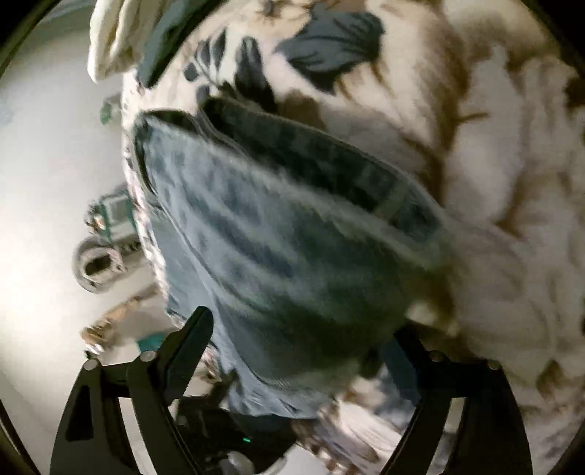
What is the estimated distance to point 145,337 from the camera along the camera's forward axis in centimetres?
191.1

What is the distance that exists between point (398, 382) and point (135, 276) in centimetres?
220.8

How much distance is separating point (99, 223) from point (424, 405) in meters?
1.842

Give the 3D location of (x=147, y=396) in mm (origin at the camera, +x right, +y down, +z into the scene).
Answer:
(-41, 42, 44)

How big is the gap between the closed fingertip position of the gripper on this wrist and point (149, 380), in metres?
0.091

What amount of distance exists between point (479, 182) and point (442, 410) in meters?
0.064

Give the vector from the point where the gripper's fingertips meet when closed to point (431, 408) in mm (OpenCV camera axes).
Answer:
(37, 7, -89)

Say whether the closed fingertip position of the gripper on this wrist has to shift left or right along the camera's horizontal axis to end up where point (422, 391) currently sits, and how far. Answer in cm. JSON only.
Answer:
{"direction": "right", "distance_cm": 3.8}

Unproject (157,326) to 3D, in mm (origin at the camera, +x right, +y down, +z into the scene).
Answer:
(-1407, 823, 1977)

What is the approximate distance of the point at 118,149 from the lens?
1253 millimetres

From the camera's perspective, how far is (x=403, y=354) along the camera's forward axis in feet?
0.215

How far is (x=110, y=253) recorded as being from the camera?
1.359 meters

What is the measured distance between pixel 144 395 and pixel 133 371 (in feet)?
0.043

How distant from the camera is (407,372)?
0.060m

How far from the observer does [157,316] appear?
6.376ft

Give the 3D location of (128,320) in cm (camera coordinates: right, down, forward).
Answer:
(-159.7, 70.7, 171.5)

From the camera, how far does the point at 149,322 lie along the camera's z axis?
1.902 m

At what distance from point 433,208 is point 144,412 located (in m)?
0.099

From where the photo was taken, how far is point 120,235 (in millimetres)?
1406

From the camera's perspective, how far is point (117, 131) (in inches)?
46.26

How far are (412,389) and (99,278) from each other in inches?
83.20
